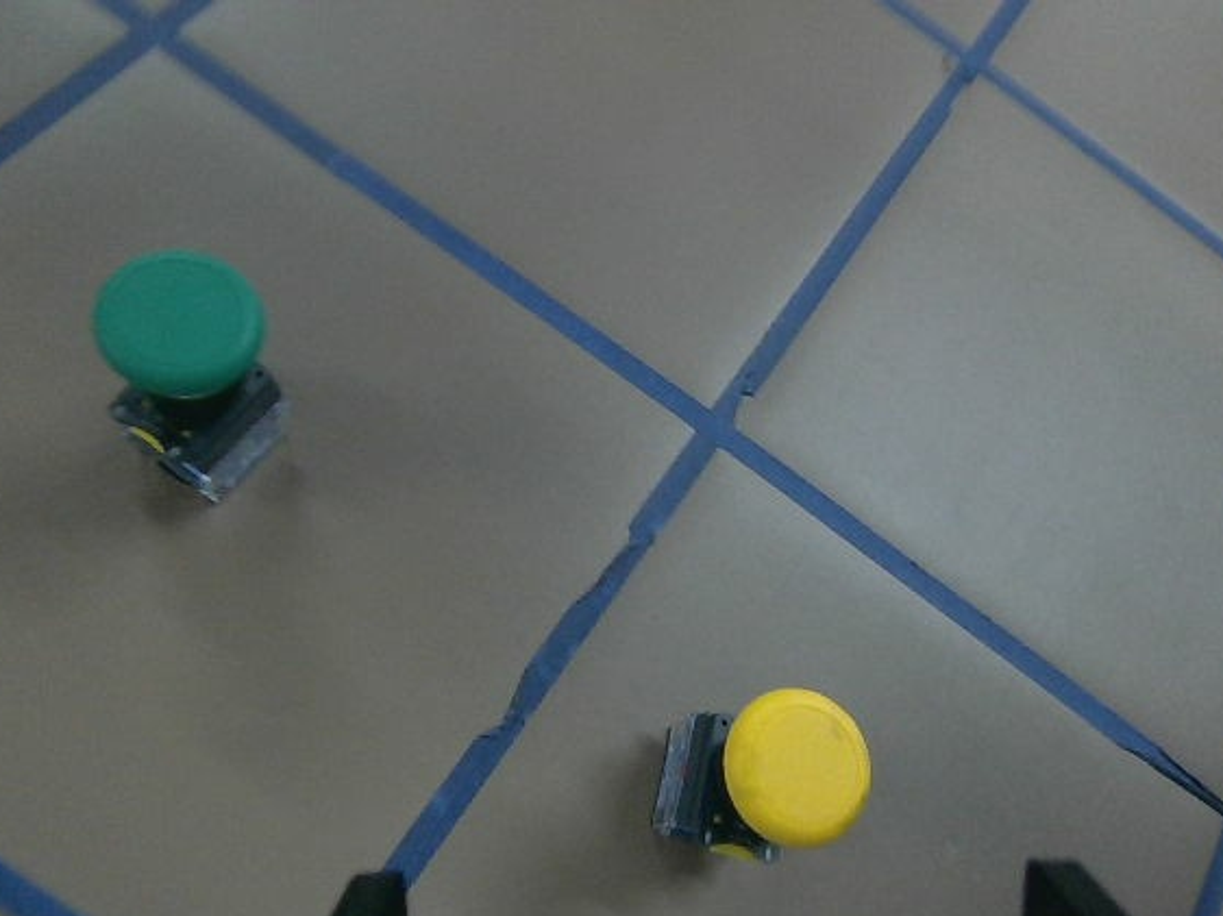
To fit around the cap @ (x=795, y=749), the fingers should spread 3.6 centimeters.
Along the camera's viewing axis, the cap @ (x=795, y=749) is 24.5 centimeters out.
